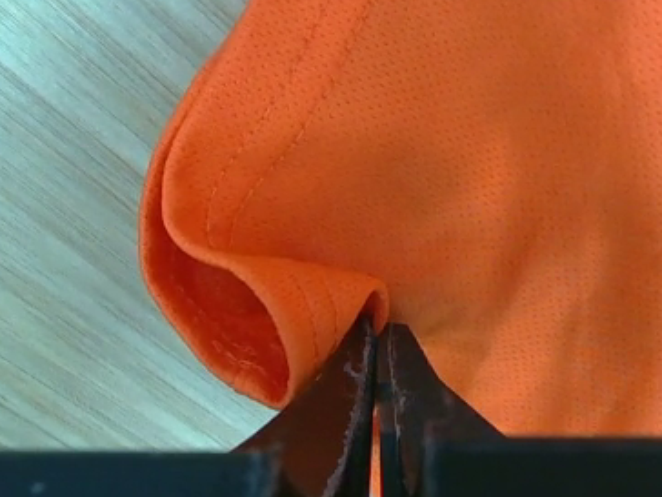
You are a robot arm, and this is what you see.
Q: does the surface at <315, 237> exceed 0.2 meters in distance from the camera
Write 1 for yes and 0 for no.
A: 0
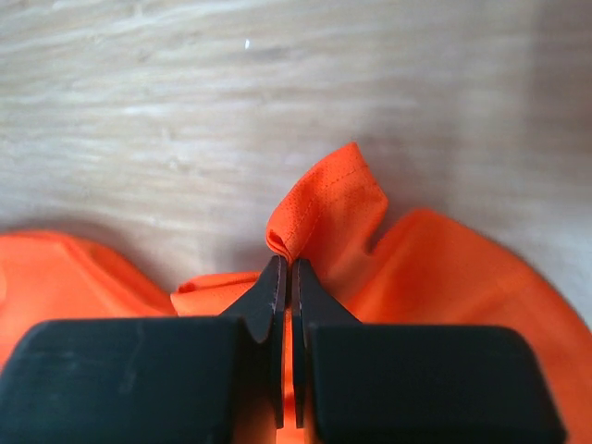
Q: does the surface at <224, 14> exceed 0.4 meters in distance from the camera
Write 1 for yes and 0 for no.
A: 0
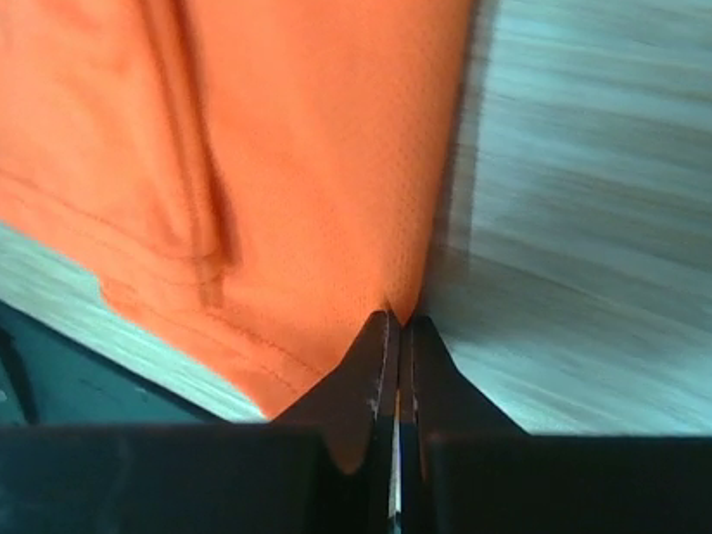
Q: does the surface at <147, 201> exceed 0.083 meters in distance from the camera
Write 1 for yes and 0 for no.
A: 1
